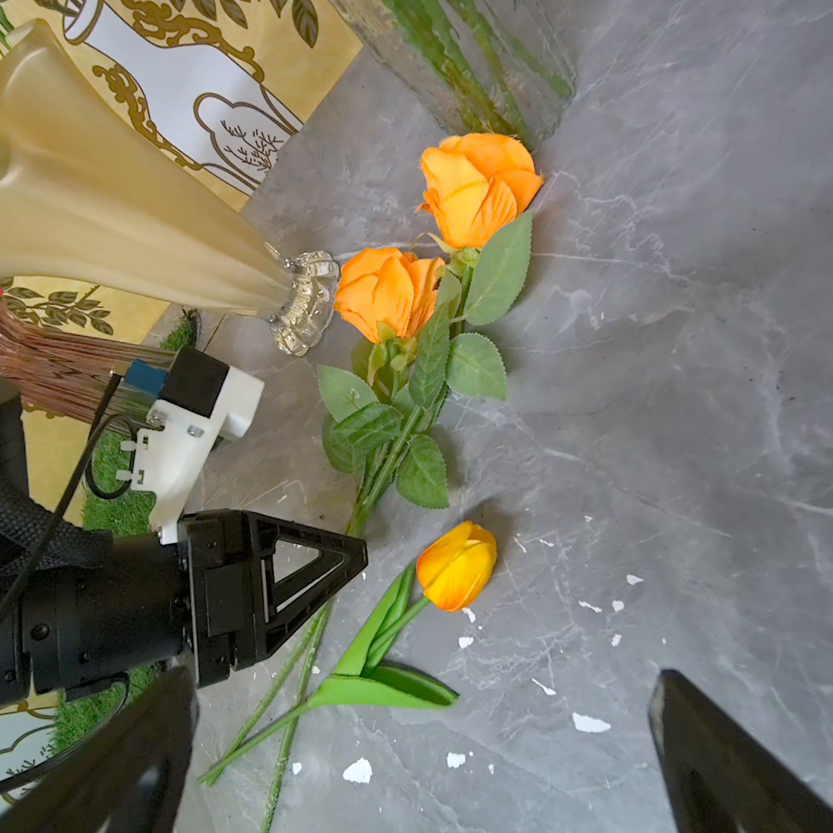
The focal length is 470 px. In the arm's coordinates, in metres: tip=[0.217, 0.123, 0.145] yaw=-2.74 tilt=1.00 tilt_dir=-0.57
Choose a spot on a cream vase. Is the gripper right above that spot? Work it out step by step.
Cream vase: at (104, 196)
Going straight down, the gripper lands at: (646, 639)
Error right in the picture ≈ -0.220 m
Error up in the picture ≈ 0.223 m
Picture right, in the arm's axes = (cos(yaw), sin(yaw)) = (cos(-2.74), sin(-2.74)) = (-0.920, -0.391)
Picture up, in the arm's axes = (-sin(yaw), cos(yaw)) = (0.391, -0.920)
Move = error right × picture right + error up × picture up = -0.220 × (-0.920, -0.391) + 0.223 × (0.391, -0.920) = (0.290, -0.119) m
Goal = tip + move = (0.217, 0.123) + (0.290, -0.119) = (0.507, 0.004) m
Length of the move = √(0.290² + (-0.119)²) = 0.313 m
Lined up (within 0.02 m)? 0.313 ≥ 0.02, so no
